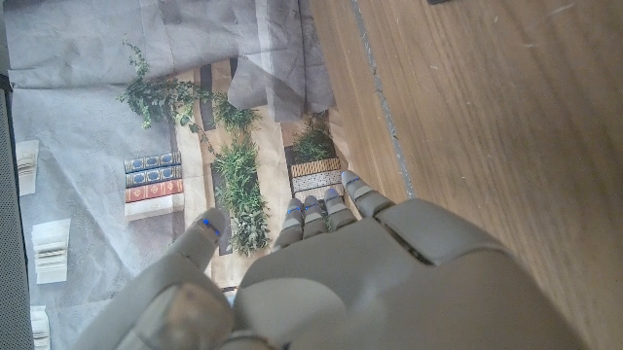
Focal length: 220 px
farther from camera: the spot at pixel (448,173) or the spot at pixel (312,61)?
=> spot at pixel (312,61)
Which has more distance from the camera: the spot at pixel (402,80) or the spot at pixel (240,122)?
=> spot at pixel (240,122)
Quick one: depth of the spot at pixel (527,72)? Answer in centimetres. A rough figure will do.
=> 11
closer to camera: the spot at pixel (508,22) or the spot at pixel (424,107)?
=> spot at pixel (508,22)
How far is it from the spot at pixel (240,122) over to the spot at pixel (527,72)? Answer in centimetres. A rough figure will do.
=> 50
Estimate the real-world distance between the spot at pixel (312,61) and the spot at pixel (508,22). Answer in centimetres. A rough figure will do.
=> 51
